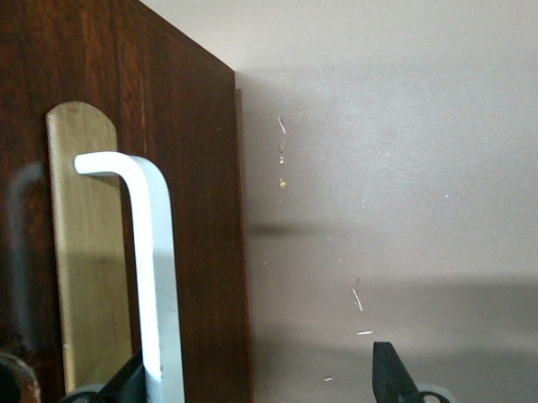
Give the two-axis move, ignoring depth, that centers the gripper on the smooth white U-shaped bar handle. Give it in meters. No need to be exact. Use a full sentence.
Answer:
The lateral and vertical move bringing the gripper in line with the smooth white U-shaped bar handle is 0.04m left and 0.08m up.
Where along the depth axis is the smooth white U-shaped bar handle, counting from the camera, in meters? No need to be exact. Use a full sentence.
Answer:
From the lens, the smooth white U-shaped bar handle is about 0.12m away.
